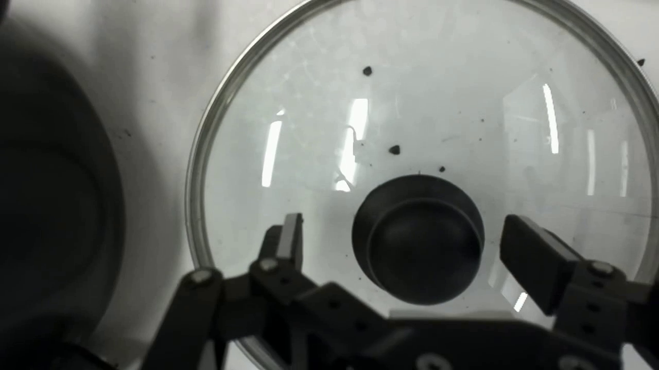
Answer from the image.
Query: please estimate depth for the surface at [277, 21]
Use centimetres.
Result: 19.7
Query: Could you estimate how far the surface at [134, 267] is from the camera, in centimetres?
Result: 23.7
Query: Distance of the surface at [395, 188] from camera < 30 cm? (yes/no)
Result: Yes.
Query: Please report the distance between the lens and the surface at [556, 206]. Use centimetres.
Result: 19.3
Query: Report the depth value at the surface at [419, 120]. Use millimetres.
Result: 197
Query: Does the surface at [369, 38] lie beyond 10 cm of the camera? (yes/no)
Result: Yes.
